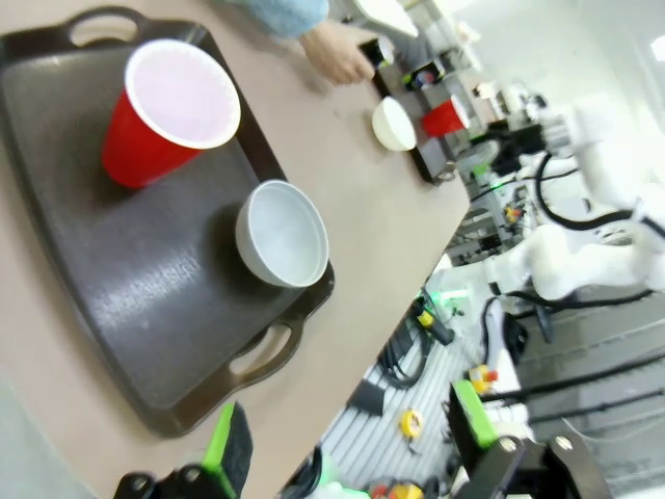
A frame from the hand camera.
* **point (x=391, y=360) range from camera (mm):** 788
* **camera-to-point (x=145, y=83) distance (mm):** 257
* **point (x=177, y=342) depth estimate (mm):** 297
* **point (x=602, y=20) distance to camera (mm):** 2554
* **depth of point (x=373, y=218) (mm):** 614
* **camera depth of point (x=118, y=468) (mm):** 220
